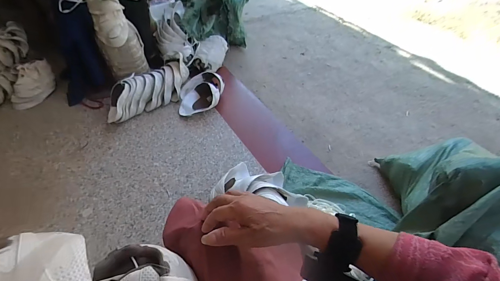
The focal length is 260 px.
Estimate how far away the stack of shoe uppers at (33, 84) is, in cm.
127.0
